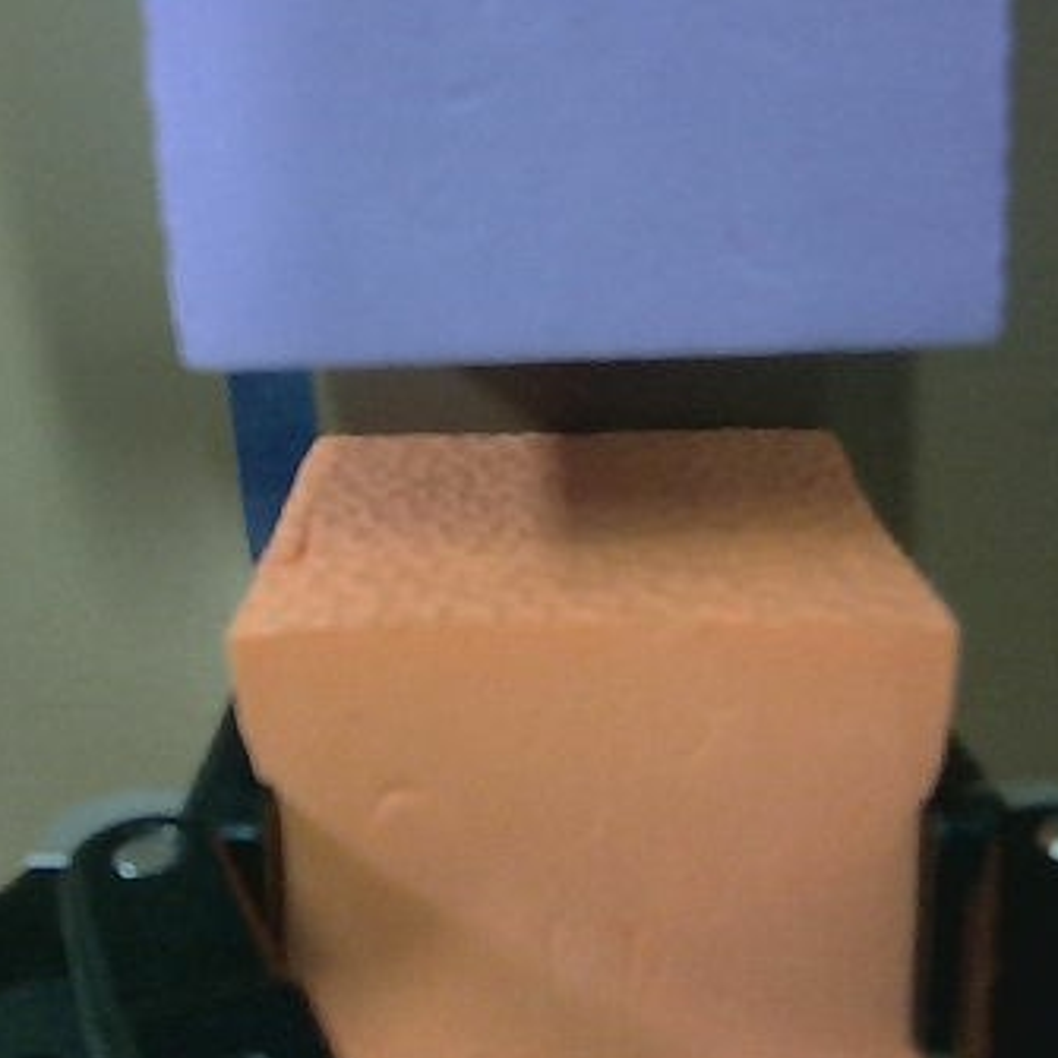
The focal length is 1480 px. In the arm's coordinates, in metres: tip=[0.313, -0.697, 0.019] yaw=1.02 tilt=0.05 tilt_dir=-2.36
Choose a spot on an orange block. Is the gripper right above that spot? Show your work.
Orange block: pixel (598, 699)
Where the gripper would land: (571, 704)
Gap right in the picture ≈ 0.003 m
Gap up in the picture ≈ 0.017 m
Picture right, in the arm's axes = (cos(yaw), sin(yaw)) = (cos(1.02), sin(1.02)) = (0.523, 0.852)
Picture up, in the arm's axes = (-sin(yaw), cos(yaw)) = (-0.852, 0.523)
Move = gap right * picture right + gap up * picture up = 0.003 * (0.523, 0.852) + 0.017 * (-0.852, 0.523) = (-0.013, 0.011) m
New position = tip + move = (0.313, -0.697) + (-0.013, 0.011) = (0.300, -0.686) m
Length of the move = sqrt((-0.013)^2 + 0.011^2) = 0.017 m
Lined up (within 0.02 m)? 0.017 < 0.02, so yes
